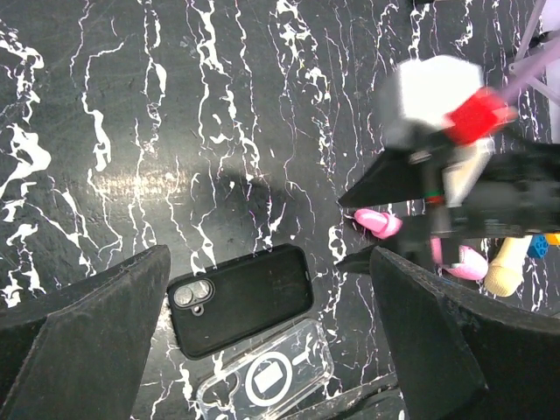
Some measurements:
- left or right from the gripper to the phone case at pixel column 261, row 385: Left.
- remaining stroke from the gripper tips to the phone case at pixel column 261, row 385: 0.9 centimeters.
